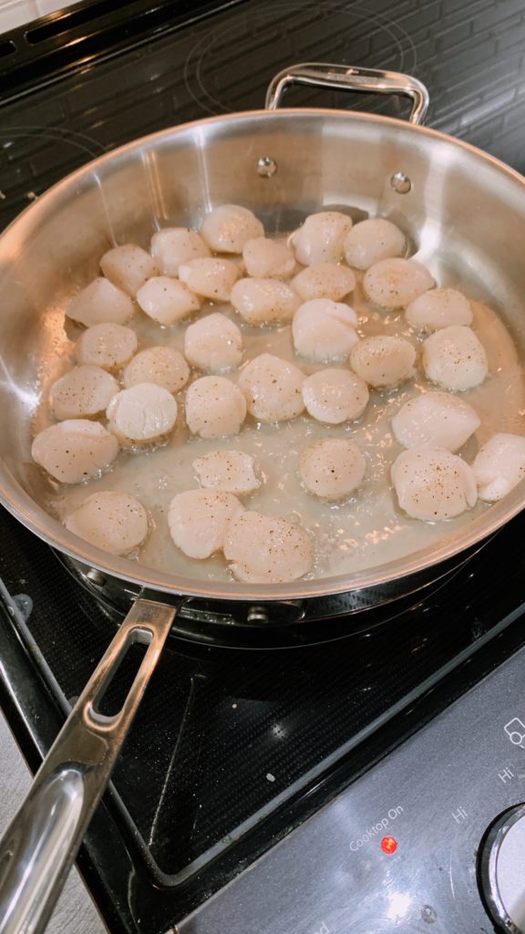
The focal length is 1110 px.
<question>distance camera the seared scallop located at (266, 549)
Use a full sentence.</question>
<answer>The z-distance from the camera to the seared scallop located at (266, 549) is 57 centimeters.</answer>
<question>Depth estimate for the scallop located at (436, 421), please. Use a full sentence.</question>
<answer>Relative to the camera, the scallop located at (436, 421) sits at a depth of 62 centimeters.</answer>
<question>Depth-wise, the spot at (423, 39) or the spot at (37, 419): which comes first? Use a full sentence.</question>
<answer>Out of the spot at (423, 39) and the spot at (37, 419), closest to the camera is the spot at (37, 419).</answer>
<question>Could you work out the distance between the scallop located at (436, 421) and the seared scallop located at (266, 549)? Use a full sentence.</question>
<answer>The scallop located at (436, 421) and the seared scallop located at (266, 549) sit about 13 centimeters from each other.</answer>
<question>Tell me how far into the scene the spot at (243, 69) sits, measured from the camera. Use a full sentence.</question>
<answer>The image puts the spot at (243, 69) at a depth of 79 centimeters.</answer>
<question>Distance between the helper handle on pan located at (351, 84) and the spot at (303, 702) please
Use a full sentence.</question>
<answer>The helper handle on pan located at (351, 84) and the spot at (303, 702) sit about 38 centimeters from each other.</answer>
